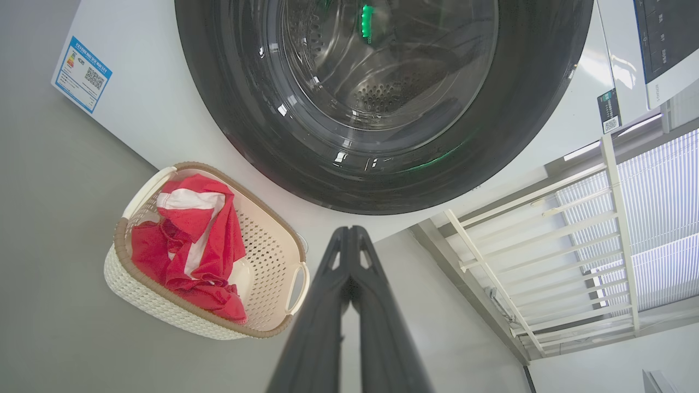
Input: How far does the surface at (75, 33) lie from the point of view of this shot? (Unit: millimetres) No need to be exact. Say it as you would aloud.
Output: three hundred sixty-two millimetres
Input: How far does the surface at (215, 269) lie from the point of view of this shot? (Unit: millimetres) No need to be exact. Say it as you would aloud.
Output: four hundred thirty-three millimetres
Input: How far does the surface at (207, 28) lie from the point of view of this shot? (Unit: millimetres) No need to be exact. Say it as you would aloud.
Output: three hundred eighteen millimetres
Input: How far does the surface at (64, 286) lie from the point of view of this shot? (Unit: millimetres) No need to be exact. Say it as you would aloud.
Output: three hundred thirty-four millimetres
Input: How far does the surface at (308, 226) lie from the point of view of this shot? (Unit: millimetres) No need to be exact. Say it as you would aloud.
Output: five hundred fifty-one millimetres
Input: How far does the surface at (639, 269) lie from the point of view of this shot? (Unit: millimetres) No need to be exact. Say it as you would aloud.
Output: one thousand five hundred nine millimetres
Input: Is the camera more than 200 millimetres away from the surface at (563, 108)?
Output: yep
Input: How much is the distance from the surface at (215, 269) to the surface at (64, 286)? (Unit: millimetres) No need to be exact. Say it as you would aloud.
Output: one hundred ninety millimetres
